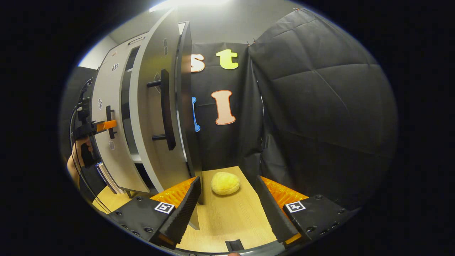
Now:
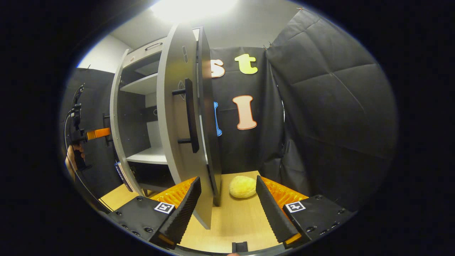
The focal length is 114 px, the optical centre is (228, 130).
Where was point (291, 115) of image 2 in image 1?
[270, 110]
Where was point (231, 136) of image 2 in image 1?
[209, 131]
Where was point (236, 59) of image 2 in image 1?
[217, 54]
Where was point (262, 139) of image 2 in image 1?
[241, 134]
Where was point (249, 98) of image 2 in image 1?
[228, 93]
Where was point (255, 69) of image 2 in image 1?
[236, 64]
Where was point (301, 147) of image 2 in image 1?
[281, 142]
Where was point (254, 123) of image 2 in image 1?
[233, 118]
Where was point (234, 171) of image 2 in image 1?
[213, 167]
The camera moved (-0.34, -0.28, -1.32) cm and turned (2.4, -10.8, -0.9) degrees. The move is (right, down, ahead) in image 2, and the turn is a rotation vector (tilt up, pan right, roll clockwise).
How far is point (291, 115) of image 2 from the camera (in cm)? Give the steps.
Same point in image 1: (270, 110)
Lens distortion: too large to triangulate
Depth ≈ 83.2 cm
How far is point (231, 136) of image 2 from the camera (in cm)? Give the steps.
Same point in image 1: (209, 131)
Lens distortion: small
Corrected for the turn = (209, 131) rotated by (-2.4, 10.8, 0.9) degrees = (231, 136)
Disparity in x = 231 - 231 = 0 px, too small to triangulate
Depth ≈ 101.1 cm
